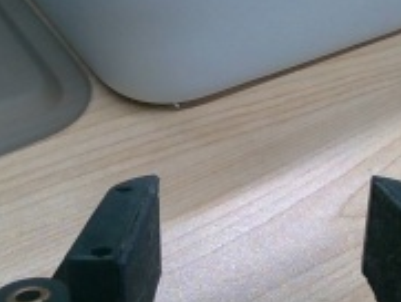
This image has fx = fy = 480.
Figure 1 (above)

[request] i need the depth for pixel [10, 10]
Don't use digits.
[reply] twenty-two centimetres
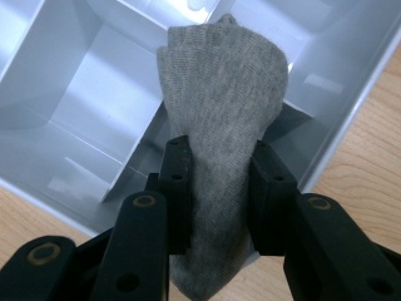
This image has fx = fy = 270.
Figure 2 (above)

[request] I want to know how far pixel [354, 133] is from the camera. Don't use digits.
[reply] seventeen centimetres
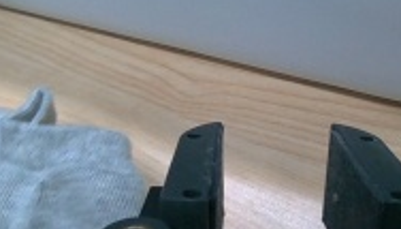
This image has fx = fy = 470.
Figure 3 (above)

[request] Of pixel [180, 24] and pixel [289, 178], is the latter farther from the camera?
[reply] nope
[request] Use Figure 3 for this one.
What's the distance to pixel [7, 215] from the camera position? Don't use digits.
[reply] fifteen centimetres
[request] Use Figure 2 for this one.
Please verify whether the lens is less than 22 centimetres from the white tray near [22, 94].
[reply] yep
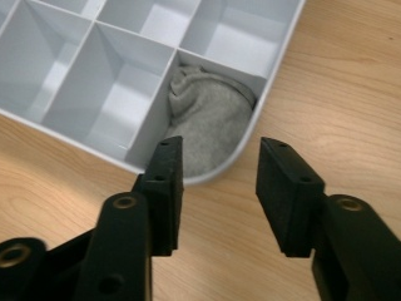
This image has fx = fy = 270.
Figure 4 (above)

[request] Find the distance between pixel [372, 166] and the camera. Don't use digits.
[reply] twenty centimetres
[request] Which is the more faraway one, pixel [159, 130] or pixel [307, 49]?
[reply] pixel [307, 49]
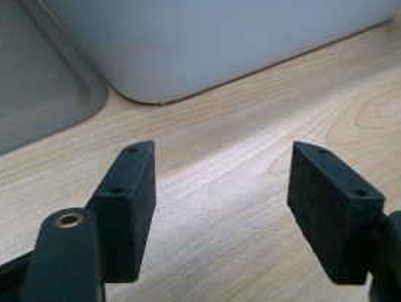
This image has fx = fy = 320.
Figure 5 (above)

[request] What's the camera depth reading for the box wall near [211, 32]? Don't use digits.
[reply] sixteen centimetres
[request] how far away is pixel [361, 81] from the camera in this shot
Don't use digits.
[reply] twenty-three centimetres
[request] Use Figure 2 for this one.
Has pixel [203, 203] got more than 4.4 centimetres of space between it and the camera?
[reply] yep
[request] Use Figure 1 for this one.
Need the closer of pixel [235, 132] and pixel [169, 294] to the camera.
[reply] pixel [169, 294]
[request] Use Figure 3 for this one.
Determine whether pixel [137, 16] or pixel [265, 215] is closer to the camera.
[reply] pixel [265, 215]
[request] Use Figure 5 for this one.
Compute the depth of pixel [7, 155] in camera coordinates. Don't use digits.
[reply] fifteen centimetres
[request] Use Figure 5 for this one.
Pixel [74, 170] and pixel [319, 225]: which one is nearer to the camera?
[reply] pixel [319, 225]
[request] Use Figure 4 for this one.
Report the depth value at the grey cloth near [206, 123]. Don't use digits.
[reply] eighteen centimetres
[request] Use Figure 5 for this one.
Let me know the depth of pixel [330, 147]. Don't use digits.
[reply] eighteen centimetres
